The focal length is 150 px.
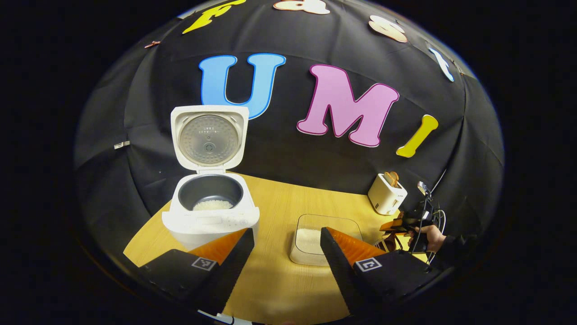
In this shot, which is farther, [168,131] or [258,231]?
[168,131]

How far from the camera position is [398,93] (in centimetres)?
36.1

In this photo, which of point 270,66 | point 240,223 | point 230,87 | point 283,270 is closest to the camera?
point 240,223

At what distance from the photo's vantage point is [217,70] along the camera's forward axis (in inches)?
14.47

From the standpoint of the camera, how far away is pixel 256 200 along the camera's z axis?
1.932 ft

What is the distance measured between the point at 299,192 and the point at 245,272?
1.641 feet

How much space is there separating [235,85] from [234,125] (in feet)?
0.611

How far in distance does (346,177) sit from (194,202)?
2.200 feet

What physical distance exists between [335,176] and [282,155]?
0.914ft

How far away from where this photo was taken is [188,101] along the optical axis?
44.1 centimetres

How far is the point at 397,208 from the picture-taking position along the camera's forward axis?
0.555 meters

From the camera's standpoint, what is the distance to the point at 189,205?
373mm

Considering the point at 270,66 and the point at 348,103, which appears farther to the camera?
the point at 348,103

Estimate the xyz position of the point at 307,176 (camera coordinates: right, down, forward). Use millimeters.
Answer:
(94, 56, 686)

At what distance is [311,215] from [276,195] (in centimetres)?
27.4

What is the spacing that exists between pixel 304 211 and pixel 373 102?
566mm

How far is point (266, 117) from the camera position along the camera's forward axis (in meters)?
0.497

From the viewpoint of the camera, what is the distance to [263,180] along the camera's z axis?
2.417ft

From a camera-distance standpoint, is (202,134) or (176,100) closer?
(202,134)

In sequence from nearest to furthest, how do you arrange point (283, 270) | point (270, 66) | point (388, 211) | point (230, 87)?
point (283, 270) → point (270, 66) → point (230, 87) → point (388, 211)

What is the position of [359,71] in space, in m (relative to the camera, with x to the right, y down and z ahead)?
(0.244, -0.363, 0.348)

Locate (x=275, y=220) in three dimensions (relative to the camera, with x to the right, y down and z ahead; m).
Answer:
(-0.047, 0.235, 0.516)

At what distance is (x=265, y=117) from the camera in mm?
498
